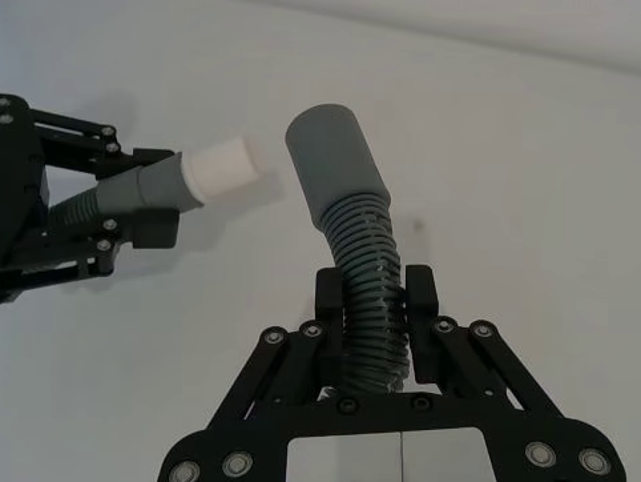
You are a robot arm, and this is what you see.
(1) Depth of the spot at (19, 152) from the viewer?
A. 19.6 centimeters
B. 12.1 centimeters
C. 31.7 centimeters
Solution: A
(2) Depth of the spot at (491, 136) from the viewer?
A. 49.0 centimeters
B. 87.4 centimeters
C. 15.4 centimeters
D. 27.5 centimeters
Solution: D
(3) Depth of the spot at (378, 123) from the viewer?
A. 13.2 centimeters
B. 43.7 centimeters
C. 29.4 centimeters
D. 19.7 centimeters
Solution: C
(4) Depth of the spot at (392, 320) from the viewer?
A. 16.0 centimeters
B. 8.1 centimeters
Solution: A
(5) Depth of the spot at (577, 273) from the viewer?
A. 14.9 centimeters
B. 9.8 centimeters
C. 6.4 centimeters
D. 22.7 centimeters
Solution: D
